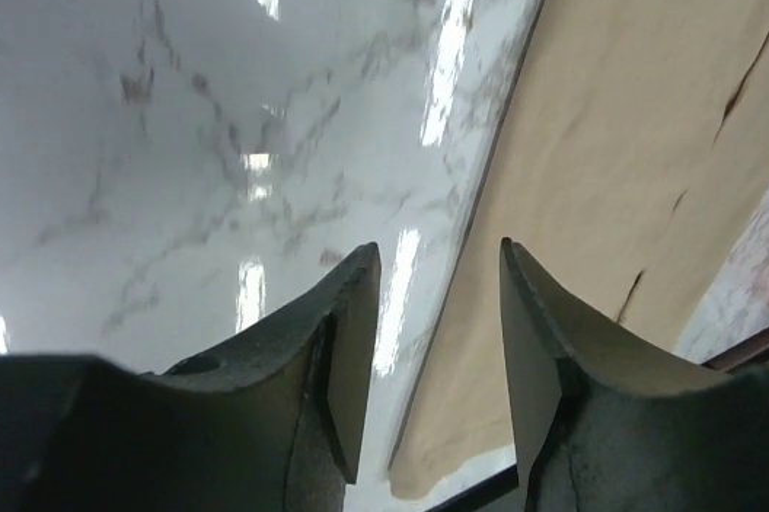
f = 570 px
Is the pointing axis of your fingers within 5 cm of the tan cloth at (624, 173)?
a) No
b) Yes
=> a) No
Quick check: fingertips to the tan cloth at (624, 173), along the approach axis, how far?
a) 4.8 cm
b) 8.9 cm
c) 16.6 cm
=> b) 8.9 cm
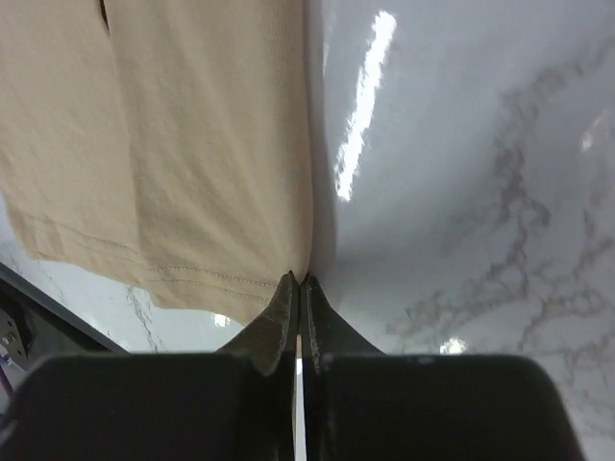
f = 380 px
Quick check: fingertips to the tan cloth at (155, 149), along the approach axis, how far?
a) 10.5 cm
b) 5.2 cm
=> b) 5.2 cm
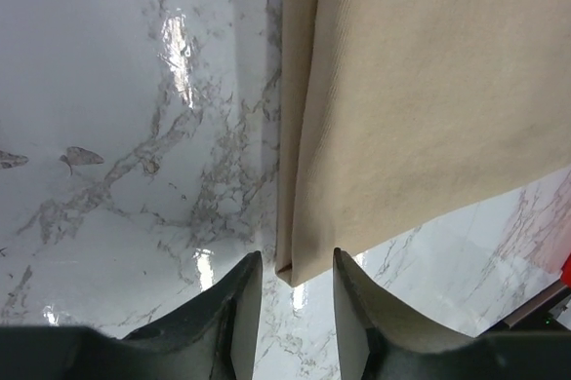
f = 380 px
Quick check: fingertips to the tan cloth at (455, 89), along the approach axis, how far?
a) 3.4 cm
b) 5.2 cm
=> b) 5.2 cm
